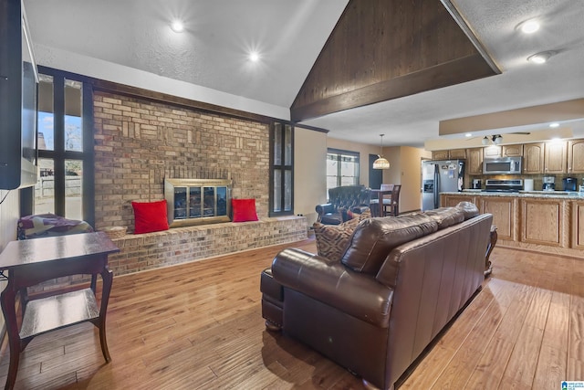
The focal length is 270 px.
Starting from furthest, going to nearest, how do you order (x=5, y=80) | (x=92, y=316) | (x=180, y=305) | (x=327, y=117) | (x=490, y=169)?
(x=490, y=169)
(x=327, y=117)
(x=180, y=305)
(x=92, y=316)
(x=5, y=80)

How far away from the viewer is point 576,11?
201cm

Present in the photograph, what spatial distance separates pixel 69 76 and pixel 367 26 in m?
4.00

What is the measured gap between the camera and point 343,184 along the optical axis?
8.15 metres

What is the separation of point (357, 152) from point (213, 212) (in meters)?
5.54

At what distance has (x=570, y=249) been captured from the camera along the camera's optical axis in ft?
13.5

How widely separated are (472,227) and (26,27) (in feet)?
10.5

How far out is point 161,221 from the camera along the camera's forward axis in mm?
3717

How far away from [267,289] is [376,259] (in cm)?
95

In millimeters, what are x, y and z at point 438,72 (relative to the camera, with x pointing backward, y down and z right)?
(-3334, -1526, 1828)

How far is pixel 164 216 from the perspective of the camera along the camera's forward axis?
3777 mm

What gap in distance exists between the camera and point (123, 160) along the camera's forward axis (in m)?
3.55

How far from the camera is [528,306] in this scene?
2.46 m

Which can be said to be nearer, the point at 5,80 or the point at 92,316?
the point at 5,80

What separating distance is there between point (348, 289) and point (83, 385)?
159 cm

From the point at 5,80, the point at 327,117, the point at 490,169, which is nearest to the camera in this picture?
the point at 5,80

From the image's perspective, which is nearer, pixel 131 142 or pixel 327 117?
pixel 131 142

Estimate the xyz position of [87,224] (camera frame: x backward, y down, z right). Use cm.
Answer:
(-292, 32, -224)

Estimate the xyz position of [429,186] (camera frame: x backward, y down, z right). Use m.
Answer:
(-8.05, -0.25, 4.14)

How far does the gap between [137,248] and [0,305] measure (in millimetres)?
1989

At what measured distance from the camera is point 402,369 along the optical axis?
1512mm

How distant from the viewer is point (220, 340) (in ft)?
6.40

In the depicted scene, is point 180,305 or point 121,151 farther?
point 121,151
